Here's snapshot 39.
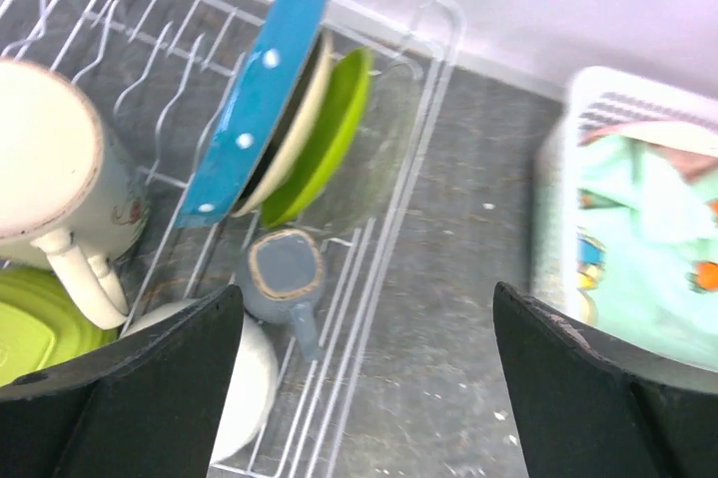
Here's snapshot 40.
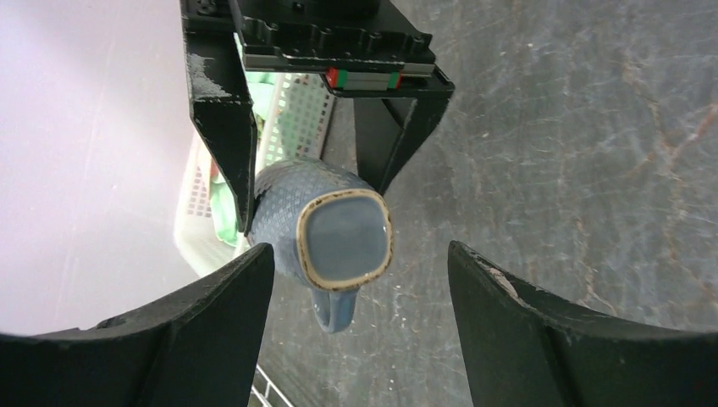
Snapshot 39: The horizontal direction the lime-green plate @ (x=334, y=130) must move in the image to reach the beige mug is left.
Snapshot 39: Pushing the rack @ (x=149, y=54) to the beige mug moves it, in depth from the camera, closer
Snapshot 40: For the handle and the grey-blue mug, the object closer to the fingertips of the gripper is the grey-blue mug.
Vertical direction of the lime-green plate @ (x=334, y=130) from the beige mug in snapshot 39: up
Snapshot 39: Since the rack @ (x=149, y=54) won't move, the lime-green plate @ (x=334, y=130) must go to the left in the image to meet it.
